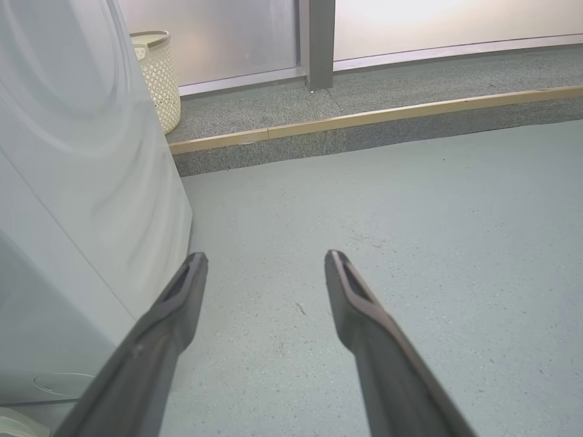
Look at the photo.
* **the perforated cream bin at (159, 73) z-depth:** 0.779 m.
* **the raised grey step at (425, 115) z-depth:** 0.953 m.
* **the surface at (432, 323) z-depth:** 0.562 m.
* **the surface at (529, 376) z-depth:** 0.486 m.
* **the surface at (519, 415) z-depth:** 0.447 m.
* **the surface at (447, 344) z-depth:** 0.532 m.
